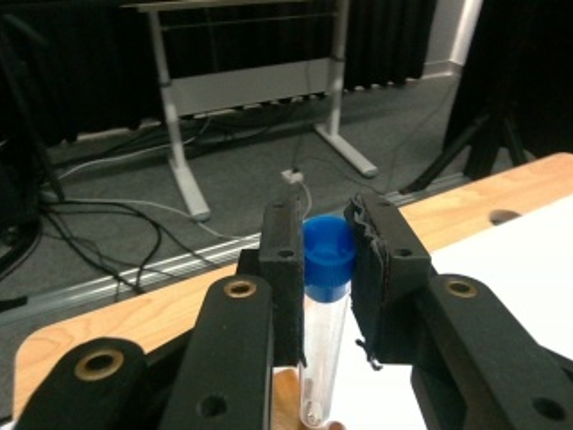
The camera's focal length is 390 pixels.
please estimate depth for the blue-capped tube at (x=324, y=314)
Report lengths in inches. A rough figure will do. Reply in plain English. The distance between the lens and the blue-capped tube at (x=324, y=314) is 4 in.
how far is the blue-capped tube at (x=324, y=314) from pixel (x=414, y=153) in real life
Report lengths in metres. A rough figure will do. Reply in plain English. Straight-line distance, pixel (x=414, y=153) to the blue-capped tube at (x=324, y=314): 1.83 m.
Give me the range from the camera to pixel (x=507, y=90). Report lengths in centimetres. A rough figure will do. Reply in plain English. The camera is separated from pixel (x=507, y=90) by 134 cm.
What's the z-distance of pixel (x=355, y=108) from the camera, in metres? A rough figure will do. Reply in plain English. Along the camera's viewing axis, pixel (x=355, y=108) is 2.23 m out.
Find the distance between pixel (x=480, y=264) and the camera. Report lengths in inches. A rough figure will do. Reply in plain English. The camera is separated from pixel (x=480, y=264) by 16 in.
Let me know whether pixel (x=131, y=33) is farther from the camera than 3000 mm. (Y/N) N
